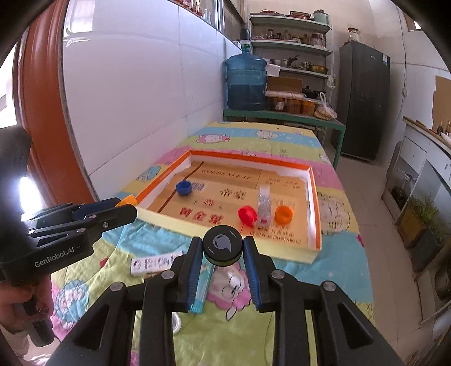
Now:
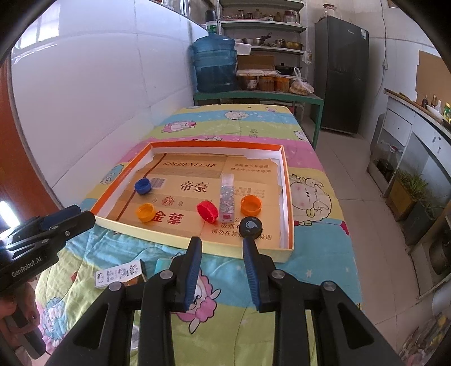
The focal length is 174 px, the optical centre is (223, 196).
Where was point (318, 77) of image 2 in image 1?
[341, 102]
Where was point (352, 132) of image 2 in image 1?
[370, 159]
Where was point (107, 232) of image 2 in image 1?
[145, 225]
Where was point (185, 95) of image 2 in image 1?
[216, 109]
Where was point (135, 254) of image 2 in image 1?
[175, 247]
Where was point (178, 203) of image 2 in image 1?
[218, 206]
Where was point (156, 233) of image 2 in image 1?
[203, 228]
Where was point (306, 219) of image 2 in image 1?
[329, 229]
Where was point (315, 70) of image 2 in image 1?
[338, 95]
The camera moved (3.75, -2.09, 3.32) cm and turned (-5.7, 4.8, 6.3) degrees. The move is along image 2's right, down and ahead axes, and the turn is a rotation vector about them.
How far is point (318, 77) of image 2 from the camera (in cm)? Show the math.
In image 1: (341, 102)
Lens distortion: too large to triangulate
Estimated depth ~ 142.1 cm
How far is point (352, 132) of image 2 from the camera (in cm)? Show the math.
In image 1: (370, 159)
Lens distortion: too large to triangulate
Estimated depth ~ 163.7 cm
